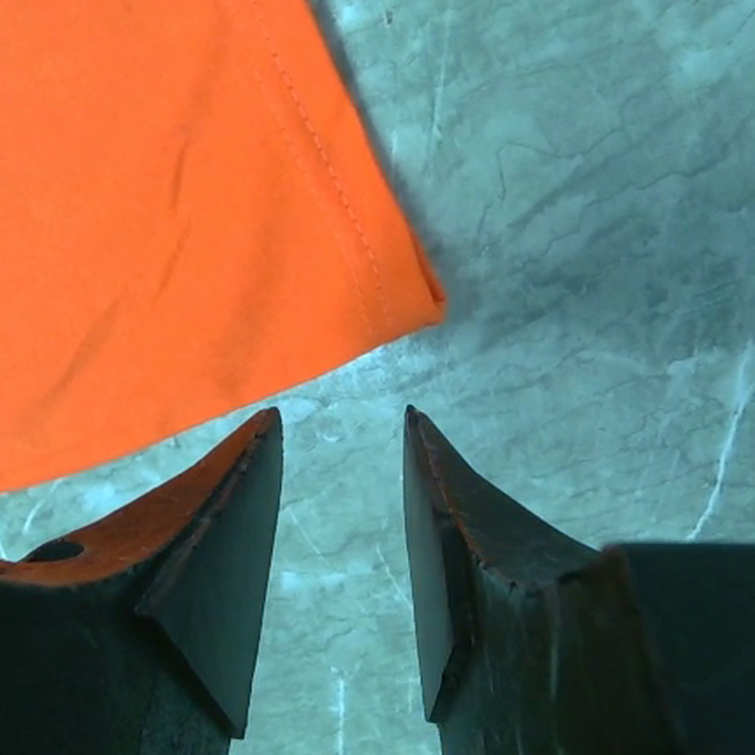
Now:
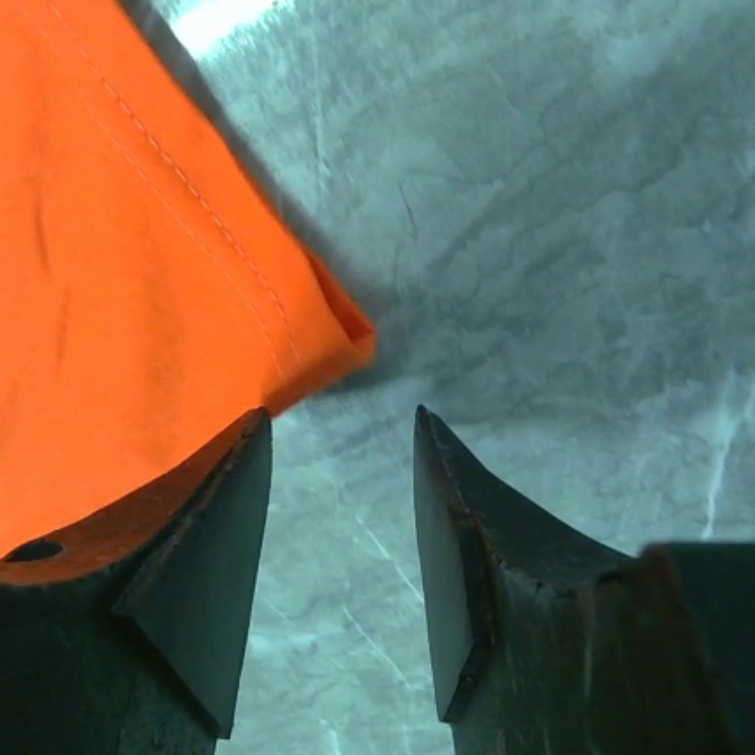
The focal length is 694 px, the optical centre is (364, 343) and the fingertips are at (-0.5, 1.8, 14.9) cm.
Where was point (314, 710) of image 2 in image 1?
[327, 655]
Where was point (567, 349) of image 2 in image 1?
[616, 309]
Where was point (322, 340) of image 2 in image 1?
[405, 297]
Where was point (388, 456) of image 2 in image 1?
[444, 397]
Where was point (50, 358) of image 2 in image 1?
[154, 284]
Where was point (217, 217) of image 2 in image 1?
[338, 181]
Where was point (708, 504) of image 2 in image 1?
[719, 465]
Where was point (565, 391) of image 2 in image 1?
[609, 348]
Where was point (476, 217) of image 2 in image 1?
[556, 186]
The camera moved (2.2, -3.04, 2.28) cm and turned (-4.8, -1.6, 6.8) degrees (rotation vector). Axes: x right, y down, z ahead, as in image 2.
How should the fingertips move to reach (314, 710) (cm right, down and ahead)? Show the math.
Same point in image 1: (327, 655)
Lens distortion: small
Without the rotation = (327, 655) rotated by (4.8, 1.6, -6.8) degrees = (380, 588)
Disparity in y = 588 - 710 = -122 px
Pixels from centre = 588 - 343 = 245 px
Depth = (focal length · move down - pixels from centre · move ahead) / disparity = (694 · (-3.04) - 245 · 2.28) / (-122) = (-2109.76 - 558.6) / (-122) = -2668.36 / (-122) = 21.9 cm
Right of the camera = (x - centre x) · depth / focal length = (314 - 364) · 21.9 / 694 = -1.6 cm
Down from the camera = (y - centre y) · depth / focal length = (710 - 343) · 21.9 / 694 = 11.6 cm
From the fingertips = (right, down, depth) - fingertips = (-1.6, 11.6, 21.9) - (-0.5, 1.8, 14.9) = (-1.1, 9.8, 7.0) cm
Would closing now pinch that exact spot? no
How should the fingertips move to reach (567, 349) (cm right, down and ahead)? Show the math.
Same point in image 1: (616, 309)
Lens distortion: small
Without the rotation = (616, 309) rotated by (4.8, 1.6, -6.8) degrees = (631, 218)
Disparity in y = 218 - 349 = -131 px
Pixels from centre = 218 - 343 = -125 px
Depth = (focal length · move down - pixels from centre · move ahead) / disparity = (694 · (-3.04) - (-125) · 2.28) / (-131) = (-2109.76 - (-285)) / (-131) = -1824.76 / (-131) = 13.9 cm
Right of the camera = (x - centre x) · depth / focal length = (567 - 364) · 13.9 / 694 = 4.1 cm
Down from the camera = (y - centre y) · depth / focal length = (349 - 343) · 13.9 / 694 = 0.1 cm
From the fingertips = (right, down, depth) - fingertips = (4.1, 0.1, 13.9) - (-0.5, 1.8, 14.9) = (4.6, -1.7, -1.0) cm
Would closing now pinch that exact spot? no
